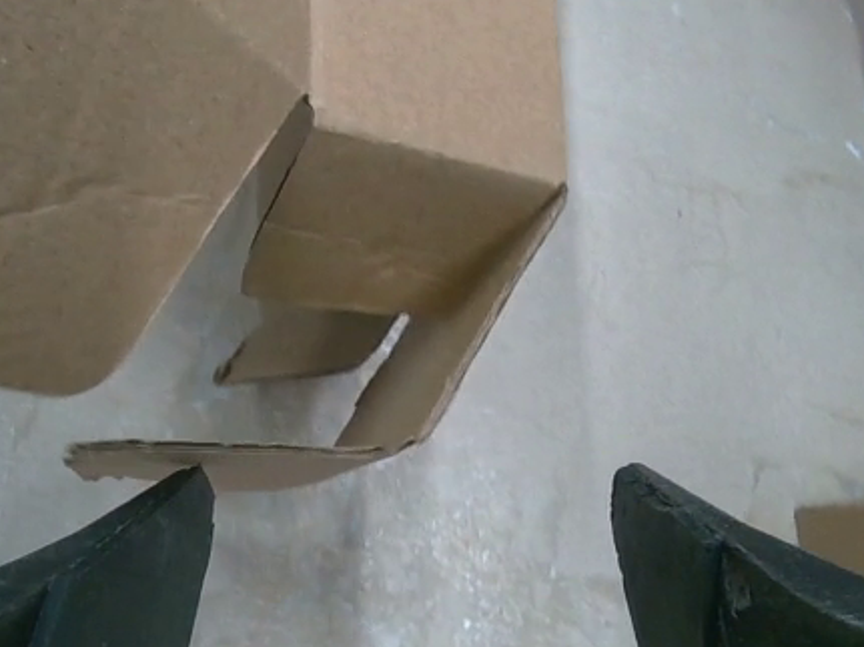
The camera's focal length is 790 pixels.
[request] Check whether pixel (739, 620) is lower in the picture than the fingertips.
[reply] yes
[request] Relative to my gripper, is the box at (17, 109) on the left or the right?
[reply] left
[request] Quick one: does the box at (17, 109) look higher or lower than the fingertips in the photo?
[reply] higher
